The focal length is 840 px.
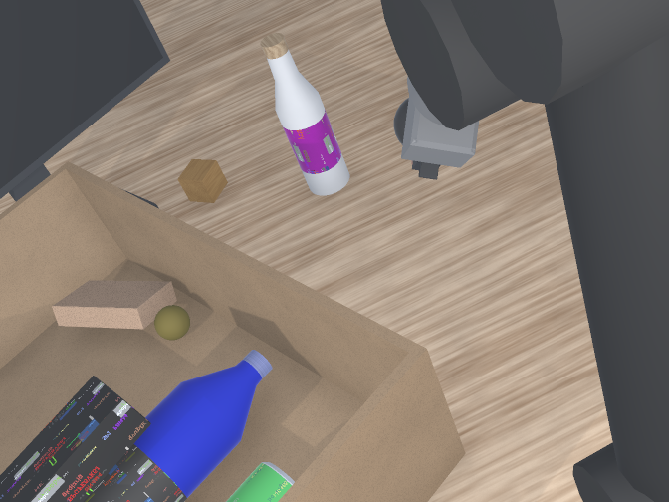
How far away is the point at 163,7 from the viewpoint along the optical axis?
5.691 feet

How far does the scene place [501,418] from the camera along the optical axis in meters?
0.827

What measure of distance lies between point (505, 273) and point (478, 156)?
0.218 metres

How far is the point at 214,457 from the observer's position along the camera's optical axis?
0.847 meters

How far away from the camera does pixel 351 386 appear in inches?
34.59

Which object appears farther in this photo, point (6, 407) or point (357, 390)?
point (6, 407)

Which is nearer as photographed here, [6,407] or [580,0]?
[580,0]

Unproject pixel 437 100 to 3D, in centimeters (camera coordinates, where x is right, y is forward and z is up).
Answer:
(6.4, 52.1, 9.4)

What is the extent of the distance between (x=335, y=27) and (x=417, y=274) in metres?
0.637

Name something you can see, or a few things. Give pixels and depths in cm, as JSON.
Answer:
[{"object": "bottle", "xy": [305, 122], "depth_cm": 106.8}, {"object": "monitor", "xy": [16, 95], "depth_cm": 110.3}, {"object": "ball", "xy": [172, 322], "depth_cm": 101.2}]

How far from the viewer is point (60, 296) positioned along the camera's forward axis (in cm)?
112.9

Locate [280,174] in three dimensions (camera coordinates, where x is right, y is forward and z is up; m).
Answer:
(-0.078, 1.218, 0.110)

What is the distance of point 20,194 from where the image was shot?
1159 millimetres

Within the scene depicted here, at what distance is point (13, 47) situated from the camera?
3.548 ft

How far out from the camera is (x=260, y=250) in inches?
43.88

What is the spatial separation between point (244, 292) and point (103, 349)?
264 millimetres

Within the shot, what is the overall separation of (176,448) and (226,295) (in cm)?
20.3

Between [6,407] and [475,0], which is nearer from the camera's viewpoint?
[475,0]
